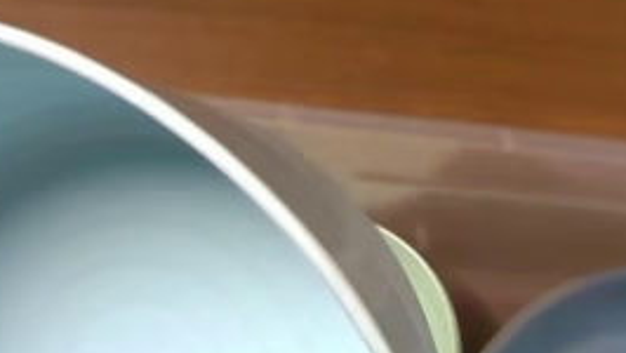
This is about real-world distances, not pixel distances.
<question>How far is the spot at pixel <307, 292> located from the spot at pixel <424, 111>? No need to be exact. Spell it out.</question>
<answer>thirty-two centimetres</answer>
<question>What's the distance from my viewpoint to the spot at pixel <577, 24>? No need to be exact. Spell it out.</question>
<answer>forty-five centimetres</answer>
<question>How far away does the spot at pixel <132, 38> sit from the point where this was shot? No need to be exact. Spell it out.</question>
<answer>forty-six centimetres</answer>
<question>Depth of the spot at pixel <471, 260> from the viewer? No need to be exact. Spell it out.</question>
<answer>thirty-eight centimetres</answer>
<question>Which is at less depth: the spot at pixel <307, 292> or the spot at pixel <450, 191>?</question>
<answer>the spot at pixel <307, 292></answer>
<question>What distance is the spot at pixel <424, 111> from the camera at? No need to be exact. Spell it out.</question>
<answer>forty-four centimetres</answer>
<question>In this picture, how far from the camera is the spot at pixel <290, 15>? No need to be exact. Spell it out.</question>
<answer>forty-six centimetres</answer>
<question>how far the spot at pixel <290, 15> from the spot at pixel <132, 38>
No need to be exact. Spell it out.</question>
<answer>nine centimetres</answer>
